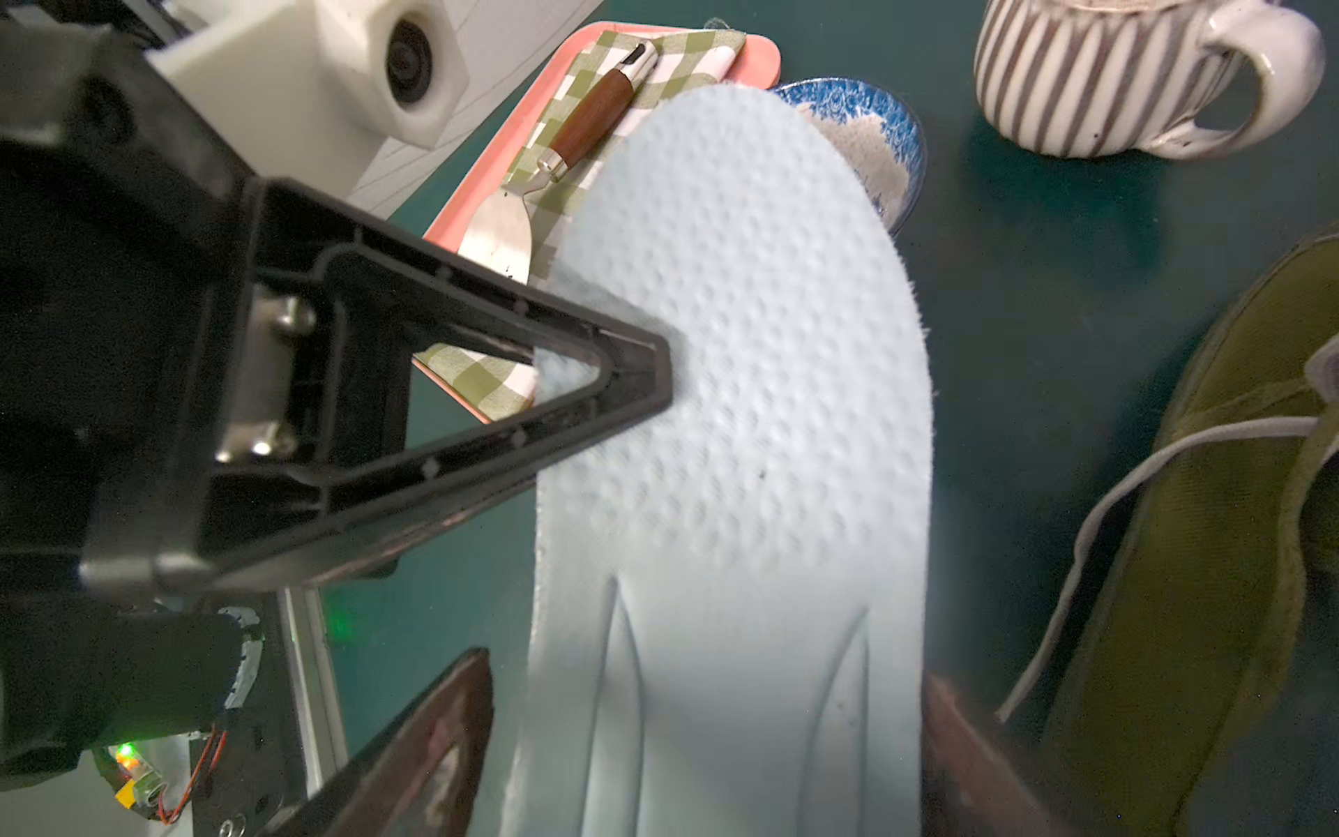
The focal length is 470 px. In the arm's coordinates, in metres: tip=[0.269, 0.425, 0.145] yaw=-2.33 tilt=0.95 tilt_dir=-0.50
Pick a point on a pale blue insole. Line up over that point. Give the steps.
Pale blue insole: at (737, 434)
Where the gripper would land: (679, 679)
Gap right in the picture: about 0.017 m
Gap up in the picture: about 0.041 m
Picture right, in the arm's axes = (cos(yaw), sin(yaw)) = (cos(-2.33), sin(-2.33)) = (-0.688, -0.725)
Picture up, in the arm's axes = (-sin(yaw), cos(yaw)) = (0.725, -0.688)
Move = gap right * picture right + gap up * picture up = 0.017 * (-0.688, -0.725) + 0.041 * (0.725, -0.688) = (0.018, -0.041) m
Goal = tip + move = (0.269, 0.425) + (0.018, -0.041) = (0.287, 0.384) m
Distance to move = sqrt(0.018^2 + (-0.041)^2) = 0.045 m
Lined up to begin with (within 0.02 m)? 0.045 >= 0.02, so no
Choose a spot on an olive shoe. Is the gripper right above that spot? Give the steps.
Olive shoe: at (1230, 545)
Where the gripper would land: (679, 679)
Gap right in the picture: about 0.142 m
Gap up in the picture: about 0.032 m
Picture right, in the arm's axes = (cos(yaw), sin(yaw)) = (cos(-2.33), sin(-2.33)) = (-0.688, -0.725)
Picture up, in the arm's axes = (-sin(yaw), cos(yaw)) = (0.725, -0.688)
Move = gap right * picture right + gap up * picture up = 0.142 * (-0.688, -0.725) + 0.032 * (0.725, -0.688) = (-0.074, -0.125) m
Goal = tip + move = (0.269, 0.425) + (-0.074, -0.125) = (0.195, 0.300) m
Distance to move = sqrt((-0.074)^2 + (-0.125)^2) = 0.145 m
Lined up (within 0.02 m)? 0.145 >= 0.02, so no
